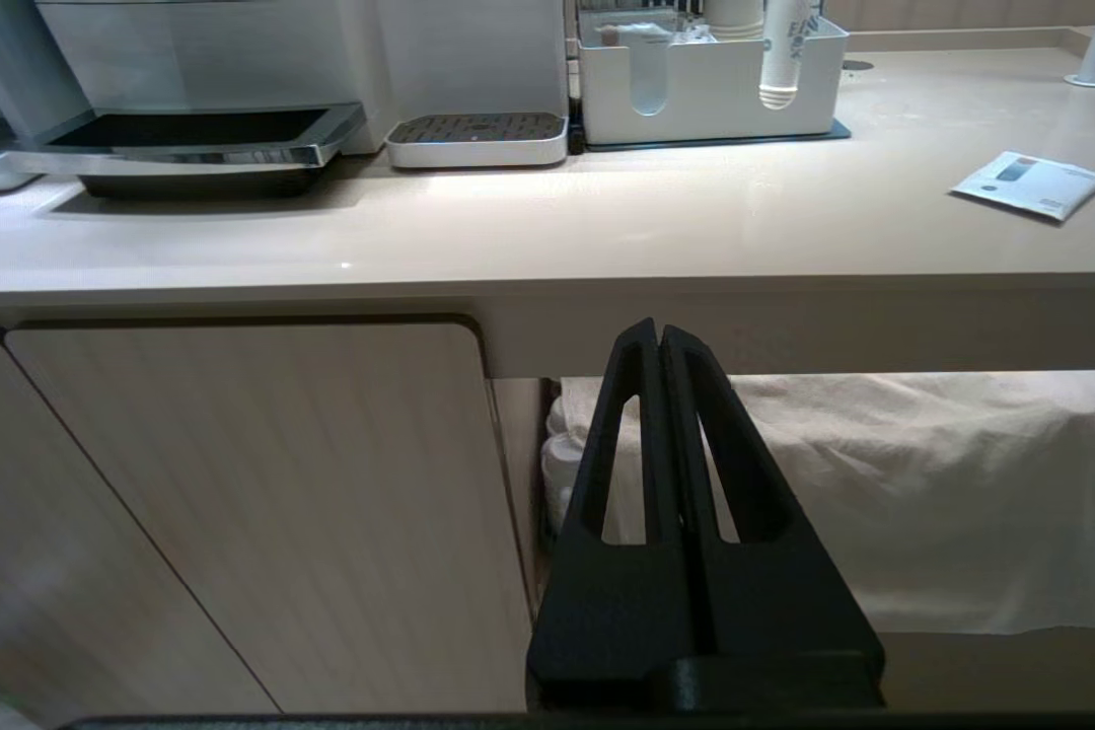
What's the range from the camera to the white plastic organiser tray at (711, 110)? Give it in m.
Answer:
That's 0.707 meters.
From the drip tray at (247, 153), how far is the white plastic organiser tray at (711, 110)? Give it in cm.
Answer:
46.0 centimeters or so.
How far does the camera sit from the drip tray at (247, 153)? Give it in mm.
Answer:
That's 595 millimeters.
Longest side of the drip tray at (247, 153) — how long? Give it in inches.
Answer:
About 11.5 inches, I think.
